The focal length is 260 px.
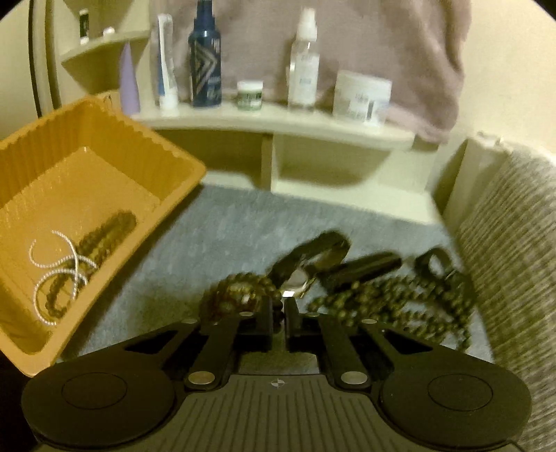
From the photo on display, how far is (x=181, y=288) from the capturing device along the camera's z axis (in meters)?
0.204

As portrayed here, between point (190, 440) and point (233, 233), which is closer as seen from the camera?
point (190, 440)

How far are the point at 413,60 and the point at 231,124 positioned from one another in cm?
23.6

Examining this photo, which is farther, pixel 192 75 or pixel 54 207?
pixel 192 75

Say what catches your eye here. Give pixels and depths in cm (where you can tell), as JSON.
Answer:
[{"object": "grey woven cushion", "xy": [514, 243]}, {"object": "black cylinder", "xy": [365, 266], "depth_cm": 21.0}, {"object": "dark bead bracelet", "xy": [240, 292]}, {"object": "long bead necklace", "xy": [392, 306]}, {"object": "grey mat", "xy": [226, 226], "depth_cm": 26.4}, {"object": "watch", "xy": [312, 257], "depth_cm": 19.8}]

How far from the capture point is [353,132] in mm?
240

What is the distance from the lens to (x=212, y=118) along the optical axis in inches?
10.28

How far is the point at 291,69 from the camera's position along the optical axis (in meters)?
0.246

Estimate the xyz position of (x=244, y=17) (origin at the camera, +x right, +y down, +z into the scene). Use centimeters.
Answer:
(-4.1, -27.6, 23.3)

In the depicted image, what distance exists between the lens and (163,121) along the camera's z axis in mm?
272

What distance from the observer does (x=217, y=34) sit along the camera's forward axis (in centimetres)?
23.7

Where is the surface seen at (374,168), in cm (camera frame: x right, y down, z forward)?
(14.3, -10.4, 35.0)

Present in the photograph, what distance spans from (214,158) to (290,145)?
12.2cm

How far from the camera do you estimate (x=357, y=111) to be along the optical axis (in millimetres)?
239

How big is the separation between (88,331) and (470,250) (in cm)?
38.1

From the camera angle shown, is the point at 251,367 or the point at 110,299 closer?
the point at 251,367

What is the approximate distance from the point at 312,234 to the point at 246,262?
0.074 m

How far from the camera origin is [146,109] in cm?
31.0
